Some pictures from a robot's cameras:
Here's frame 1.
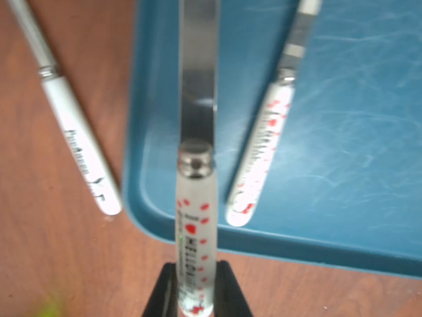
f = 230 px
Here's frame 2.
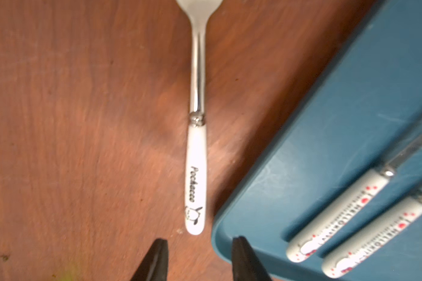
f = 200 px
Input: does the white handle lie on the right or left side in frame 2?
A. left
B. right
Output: B.
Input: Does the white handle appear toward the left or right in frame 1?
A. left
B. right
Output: A.
